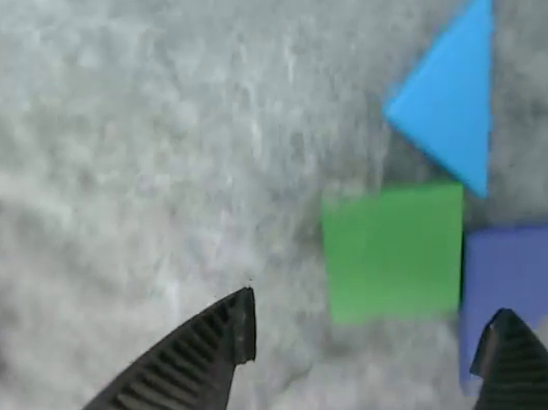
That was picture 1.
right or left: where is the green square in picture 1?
right
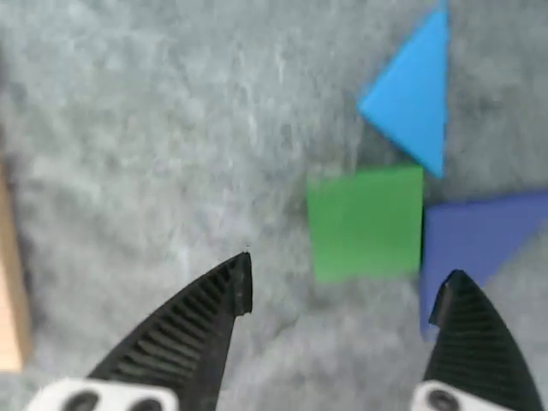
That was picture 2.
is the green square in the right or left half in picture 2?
right
